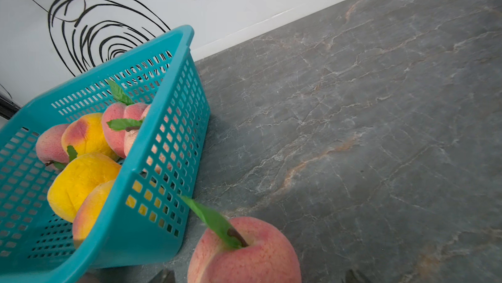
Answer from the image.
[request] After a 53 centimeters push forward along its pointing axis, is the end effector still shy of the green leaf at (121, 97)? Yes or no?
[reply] No.
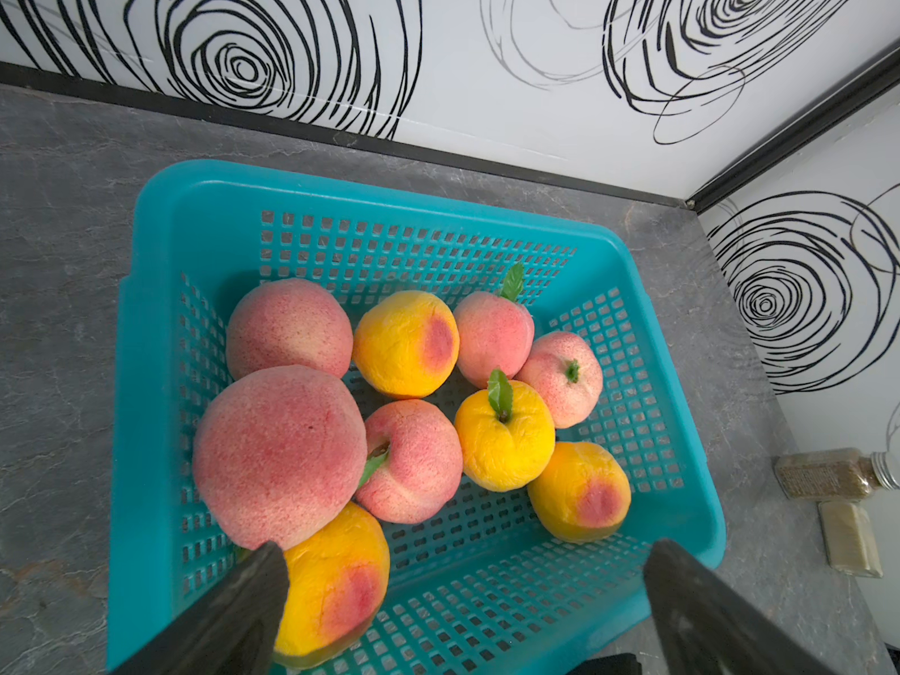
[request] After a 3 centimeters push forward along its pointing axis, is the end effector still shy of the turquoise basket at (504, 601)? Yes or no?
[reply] Yes.
